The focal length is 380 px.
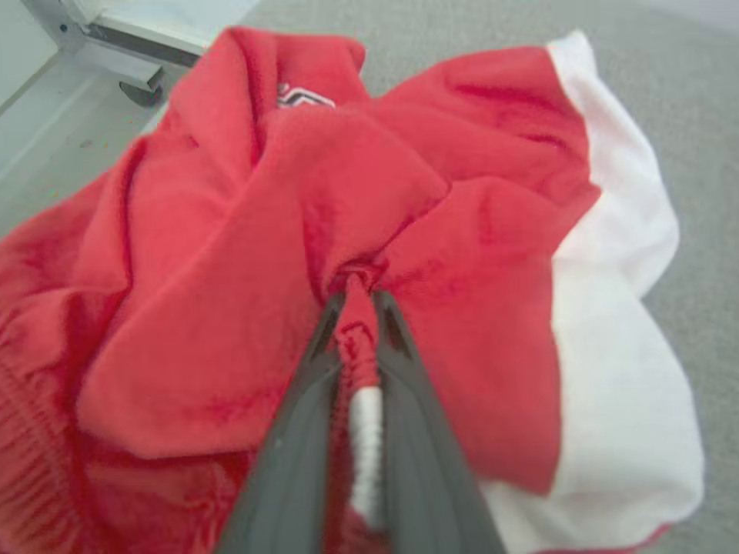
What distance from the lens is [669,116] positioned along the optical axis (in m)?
0.18

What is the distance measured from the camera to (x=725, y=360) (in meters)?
0.13

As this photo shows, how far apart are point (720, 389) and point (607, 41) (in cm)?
19.5

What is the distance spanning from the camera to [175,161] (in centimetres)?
14.5

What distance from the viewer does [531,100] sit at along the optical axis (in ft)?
0.51

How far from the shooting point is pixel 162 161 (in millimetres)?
147

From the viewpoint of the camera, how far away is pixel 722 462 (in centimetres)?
11.7

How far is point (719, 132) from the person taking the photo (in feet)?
0.59

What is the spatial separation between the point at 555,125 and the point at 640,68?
4.06 inches

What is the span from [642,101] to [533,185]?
104 millimetres

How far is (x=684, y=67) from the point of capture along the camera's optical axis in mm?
206

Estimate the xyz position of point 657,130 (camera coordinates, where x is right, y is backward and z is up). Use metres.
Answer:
(0.136, -0.180, 0.069)

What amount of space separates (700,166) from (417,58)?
14.6cm

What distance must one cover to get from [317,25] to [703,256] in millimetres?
235

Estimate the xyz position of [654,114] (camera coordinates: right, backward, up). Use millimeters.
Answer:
(138, -185, 79)

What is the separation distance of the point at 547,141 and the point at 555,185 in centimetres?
2.1

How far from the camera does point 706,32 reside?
22.6 centimetres

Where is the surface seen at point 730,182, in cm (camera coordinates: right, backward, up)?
(15.9, -16.6, 4.2)
